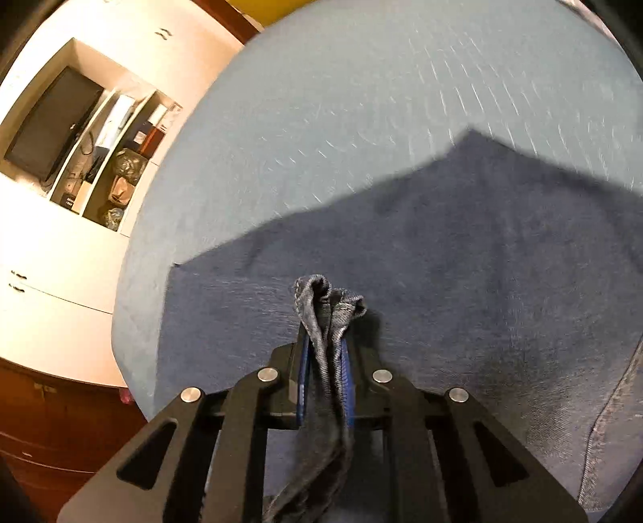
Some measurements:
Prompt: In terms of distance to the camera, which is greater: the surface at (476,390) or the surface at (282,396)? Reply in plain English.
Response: Of the surface at (476,390) and the surface at (282,396), the one sitting further away is the surface at (476,390).

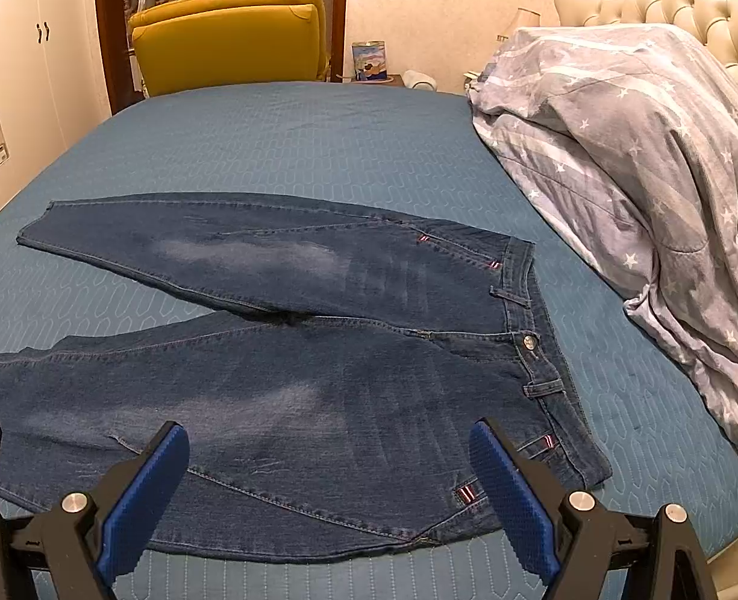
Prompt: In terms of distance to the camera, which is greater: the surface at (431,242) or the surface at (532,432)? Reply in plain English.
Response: Of the surface at (431,242) and the surface at (532,432), the one sitting further away is the surface at (431,242).

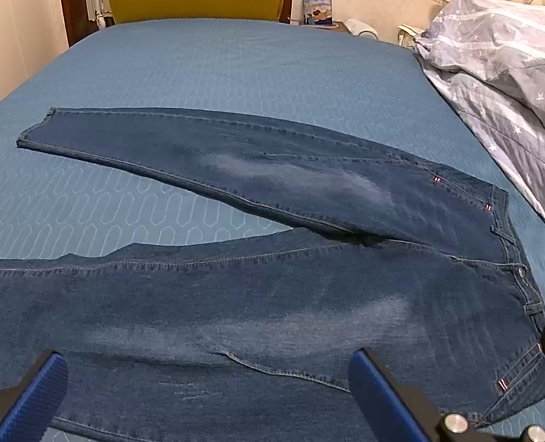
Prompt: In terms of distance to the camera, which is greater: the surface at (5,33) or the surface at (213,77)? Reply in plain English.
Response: Of the surface at (5,33) and the surface at (213,77), the one sitting further away is the surface at (5,33).

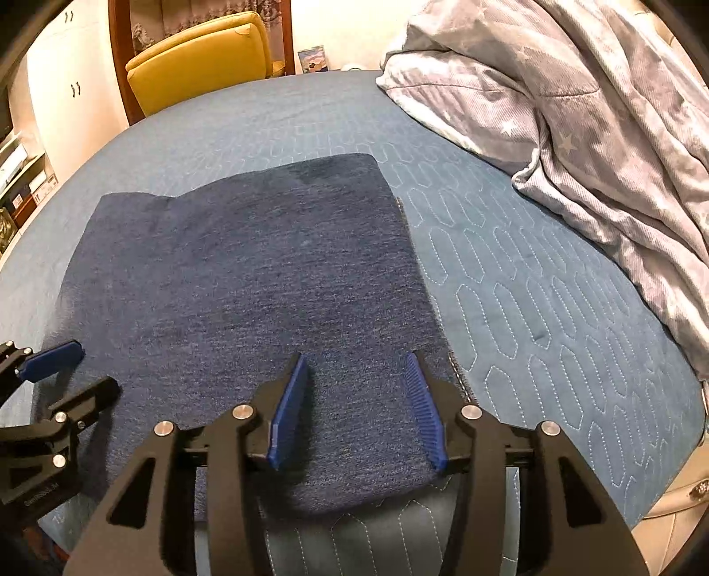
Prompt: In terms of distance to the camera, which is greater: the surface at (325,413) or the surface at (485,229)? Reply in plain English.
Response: Of the surface at (325,413) and the surface at (485,229), the one sitting further away is the surface at (485,229).

